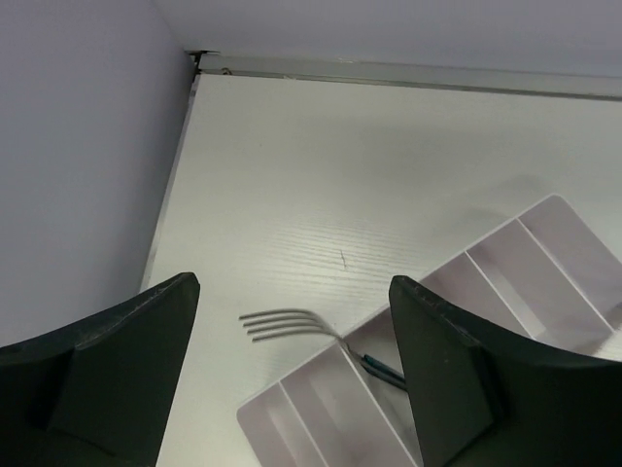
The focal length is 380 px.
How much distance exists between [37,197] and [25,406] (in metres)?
0.29

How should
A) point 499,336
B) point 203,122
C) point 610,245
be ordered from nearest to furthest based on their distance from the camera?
point 499,336, point 610,245, point 203,122

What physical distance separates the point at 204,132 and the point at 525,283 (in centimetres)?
34.4

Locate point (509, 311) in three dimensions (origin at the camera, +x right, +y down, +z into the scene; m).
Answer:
(0.120, 0.043, 0.224)

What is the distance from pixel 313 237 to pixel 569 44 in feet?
0.97

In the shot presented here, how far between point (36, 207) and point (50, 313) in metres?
0.09

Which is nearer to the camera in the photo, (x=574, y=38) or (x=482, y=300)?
(x=482, y=300)

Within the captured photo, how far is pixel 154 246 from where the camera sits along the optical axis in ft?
1.33

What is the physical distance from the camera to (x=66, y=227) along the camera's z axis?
1.067 ft

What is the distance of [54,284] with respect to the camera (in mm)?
321

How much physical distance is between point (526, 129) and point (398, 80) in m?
0.14

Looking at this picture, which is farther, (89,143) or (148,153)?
(148,153)

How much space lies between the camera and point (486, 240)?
0.26 m

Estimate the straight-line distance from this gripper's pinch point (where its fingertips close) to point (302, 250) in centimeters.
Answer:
22.0

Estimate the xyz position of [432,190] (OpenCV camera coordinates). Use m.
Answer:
(0.121, -0.047, 0.364)

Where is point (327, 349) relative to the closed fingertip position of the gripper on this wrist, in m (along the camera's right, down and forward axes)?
(0.018, 0.053, 0.091)

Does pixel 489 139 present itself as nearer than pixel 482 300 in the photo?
No

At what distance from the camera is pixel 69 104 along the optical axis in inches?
12.23

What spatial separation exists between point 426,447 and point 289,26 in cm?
39.9

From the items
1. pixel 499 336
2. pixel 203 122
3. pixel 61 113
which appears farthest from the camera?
pixel 203 122

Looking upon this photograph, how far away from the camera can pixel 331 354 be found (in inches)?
9.58

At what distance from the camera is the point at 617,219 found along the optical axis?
333mm

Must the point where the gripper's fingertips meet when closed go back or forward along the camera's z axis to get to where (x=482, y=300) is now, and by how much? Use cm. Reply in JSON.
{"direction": "forward", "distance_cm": 8.4}

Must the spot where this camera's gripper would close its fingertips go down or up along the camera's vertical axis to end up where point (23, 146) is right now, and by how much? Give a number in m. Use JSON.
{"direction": "up", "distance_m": 0.085}

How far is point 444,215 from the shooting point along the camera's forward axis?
357 millimetres

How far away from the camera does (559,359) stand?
64 millimetres

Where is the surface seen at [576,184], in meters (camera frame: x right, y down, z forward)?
(0.248, -0.050, 0.345)
